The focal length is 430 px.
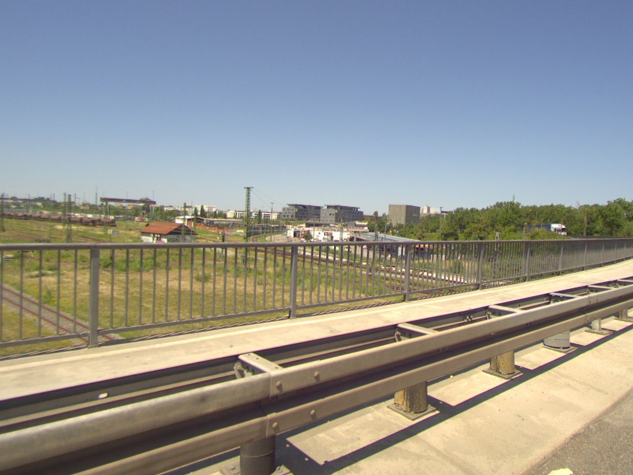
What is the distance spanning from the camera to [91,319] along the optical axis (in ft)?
130

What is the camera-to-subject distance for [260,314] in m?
42.2

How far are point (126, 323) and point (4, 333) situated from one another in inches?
328

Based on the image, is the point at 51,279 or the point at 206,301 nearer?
the point at 206,301

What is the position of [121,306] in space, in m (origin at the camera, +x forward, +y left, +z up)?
(44.05, 19.47, -6.62)

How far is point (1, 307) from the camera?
43.2 meters

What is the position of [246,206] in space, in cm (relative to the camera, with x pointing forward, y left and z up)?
(7112, 1138, 499)

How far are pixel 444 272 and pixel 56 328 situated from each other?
3852 centimetres

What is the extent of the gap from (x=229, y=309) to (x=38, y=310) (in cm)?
1837

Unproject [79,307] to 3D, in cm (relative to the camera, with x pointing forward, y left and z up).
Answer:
(4390, 2344, -669)

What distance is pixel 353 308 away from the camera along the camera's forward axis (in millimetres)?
46798

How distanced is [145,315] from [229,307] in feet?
27.0

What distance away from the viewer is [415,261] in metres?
7.25

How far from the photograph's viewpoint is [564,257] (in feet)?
38.7

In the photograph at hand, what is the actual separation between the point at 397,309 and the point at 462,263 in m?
40.3

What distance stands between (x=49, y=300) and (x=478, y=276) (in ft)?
161

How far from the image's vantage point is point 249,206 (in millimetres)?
71413

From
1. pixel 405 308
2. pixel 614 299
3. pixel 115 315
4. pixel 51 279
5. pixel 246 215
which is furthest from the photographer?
pixel 246 215

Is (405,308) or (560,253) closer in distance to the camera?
(560,253)

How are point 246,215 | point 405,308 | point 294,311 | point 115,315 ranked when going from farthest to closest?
point 246,215
point 405,308
point 294,311
point 115,315

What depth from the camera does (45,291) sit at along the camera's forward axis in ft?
153

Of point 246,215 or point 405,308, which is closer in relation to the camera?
point 405,308

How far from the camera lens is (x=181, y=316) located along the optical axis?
132 feet
